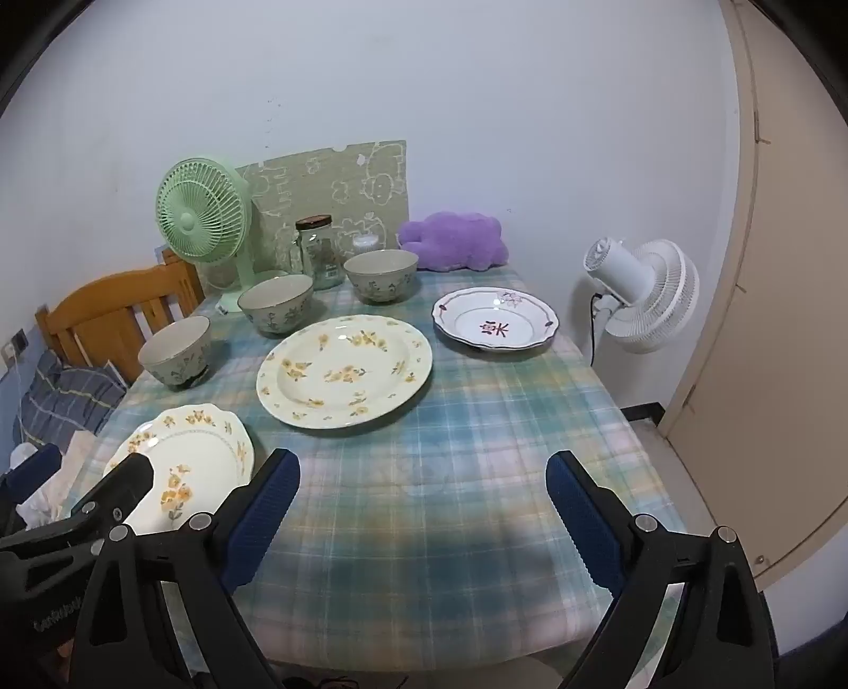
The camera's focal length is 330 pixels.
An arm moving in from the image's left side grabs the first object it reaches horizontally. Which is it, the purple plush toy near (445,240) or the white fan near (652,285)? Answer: the purple plush toy
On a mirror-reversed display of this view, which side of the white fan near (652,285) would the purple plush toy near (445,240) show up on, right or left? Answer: right
